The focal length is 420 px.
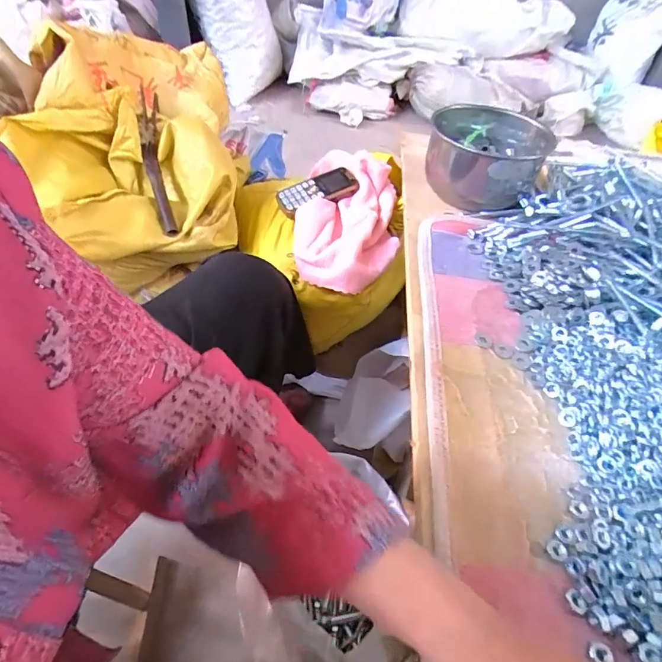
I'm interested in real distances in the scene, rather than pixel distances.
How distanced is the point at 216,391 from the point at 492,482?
227 mm

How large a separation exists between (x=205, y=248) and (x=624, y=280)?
0.54 metres

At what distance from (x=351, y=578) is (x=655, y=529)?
0.24 m

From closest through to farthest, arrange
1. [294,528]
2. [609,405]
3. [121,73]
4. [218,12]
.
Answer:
[294,528] → [609,405] → [121,73] → [218,12]

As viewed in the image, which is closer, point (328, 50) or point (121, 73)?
point (121, 73)

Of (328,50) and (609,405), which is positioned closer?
(609,405)

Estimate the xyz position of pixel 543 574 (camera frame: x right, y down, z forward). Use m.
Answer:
(0.147, 0.169, 0.290)

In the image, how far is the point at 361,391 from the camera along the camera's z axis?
0.71m

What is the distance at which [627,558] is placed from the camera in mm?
292

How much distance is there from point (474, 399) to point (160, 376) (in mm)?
270

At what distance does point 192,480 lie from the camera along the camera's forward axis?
0.828ft

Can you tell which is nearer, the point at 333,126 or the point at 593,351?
the point at 593,351

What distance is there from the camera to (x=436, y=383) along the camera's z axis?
1.271 ft

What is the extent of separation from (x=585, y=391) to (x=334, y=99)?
1772 millimetres

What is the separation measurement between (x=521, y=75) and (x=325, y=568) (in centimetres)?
274.3

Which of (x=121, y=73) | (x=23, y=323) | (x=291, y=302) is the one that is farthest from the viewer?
(x=121, y=73)

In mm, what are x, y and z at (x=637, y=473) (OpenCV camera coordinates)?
(245, 114, 335)

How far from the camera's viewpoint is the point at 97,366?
0.686 feet

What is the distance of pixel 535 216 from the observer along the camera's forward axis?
0.56 m

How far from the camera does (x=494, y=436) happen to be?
357 millimetres

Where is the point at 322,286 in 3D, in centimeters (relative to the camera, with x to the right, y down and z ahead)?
(-1.2, -6.2, 58.7)

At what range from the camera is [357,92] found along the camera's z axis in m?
1.78

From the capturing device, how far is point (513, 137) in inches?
26.25
